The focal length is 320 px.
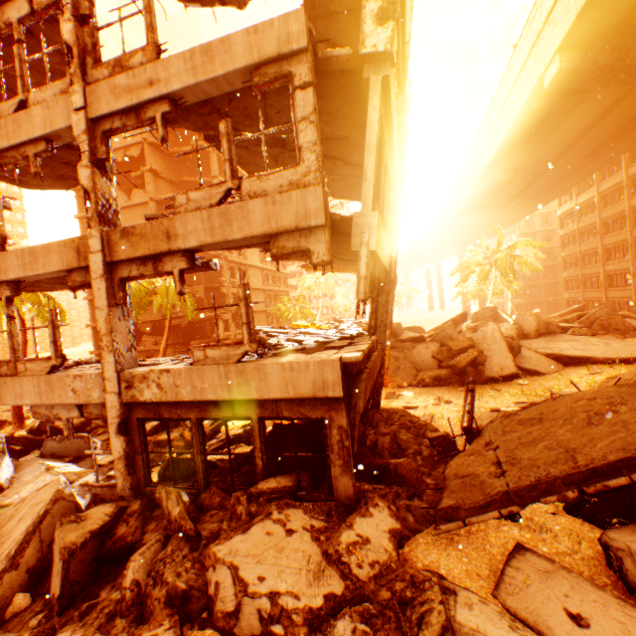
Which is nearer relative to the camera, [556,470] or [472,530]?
[556,470]

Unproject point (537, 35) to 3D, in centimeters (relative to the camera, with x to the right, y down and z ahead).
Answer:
(1075, -1386, 1559)

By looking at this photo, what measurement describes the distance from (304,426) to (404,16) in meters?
10.6

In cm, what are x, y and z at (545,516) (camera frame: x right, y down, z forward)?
(399, 348, 558)

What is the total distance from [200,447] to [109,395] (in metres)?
2.30

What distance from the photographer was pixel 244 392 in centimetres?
605

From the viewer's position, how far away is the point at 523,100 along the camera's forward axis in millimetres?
18672

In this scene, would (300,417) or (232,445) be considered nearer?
(300,417)

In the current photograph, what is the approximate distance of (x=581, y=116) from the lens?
2081 centimetres

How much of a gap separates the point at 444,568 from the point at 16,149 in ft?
39.4

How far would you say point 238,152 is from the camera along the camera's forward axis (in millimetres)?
9391

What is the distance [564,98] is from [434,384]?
19187 millimetres

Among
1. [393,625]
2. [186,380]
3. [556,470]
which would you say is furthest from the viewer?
[186,380]

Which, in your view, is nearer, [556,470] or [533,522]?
[556,470]

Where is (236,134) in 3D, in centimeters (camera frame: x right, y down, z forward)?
(-231, -516, 895)

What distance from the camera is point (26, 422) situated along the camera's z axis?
56.9 feet

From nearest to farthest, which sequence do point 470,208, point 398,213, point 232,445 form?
point 232,445
point 398,213
point 470,208

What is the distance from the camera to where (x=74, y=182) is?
9797 millimetres

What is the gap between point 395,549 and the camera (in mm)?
4926

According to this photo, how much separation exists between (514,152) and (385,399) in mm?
24047

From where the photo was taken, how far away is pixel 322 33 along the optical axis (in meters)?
8.77

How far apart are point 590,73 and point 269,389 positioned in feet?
68.3

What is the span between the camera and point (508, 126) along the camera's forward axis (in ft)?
70.2
